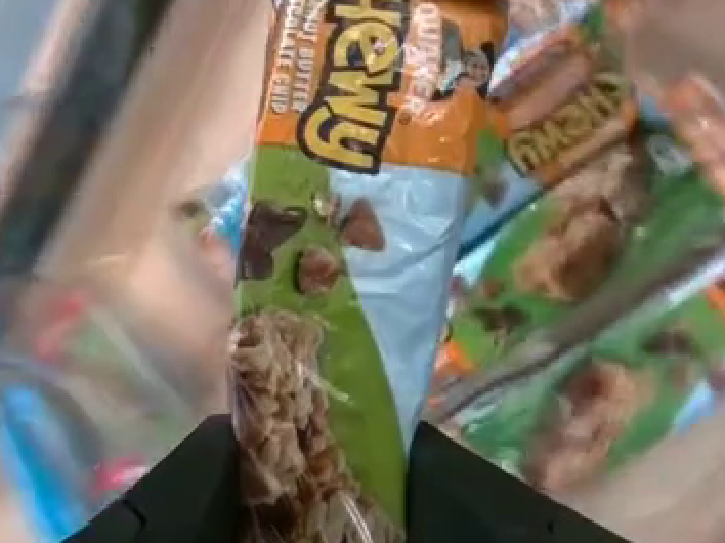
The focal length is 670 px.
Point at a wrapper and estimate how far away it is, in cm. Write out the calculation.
Position in the image: (390, 33)
Edge pixels: (235, 307), (438, 339)
Apparent size = sqrt((438 - 235)**2 + (339 - 307)**2) = 206 px
True size ~ 3.0 cm
Distance = focal length * true size / apparent size = 670 * 3.0 / 206 = 9.8 cm
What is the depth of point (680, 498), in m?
0.202
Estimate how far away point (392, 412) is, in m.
0.096
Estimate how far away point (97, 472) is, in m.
0.302
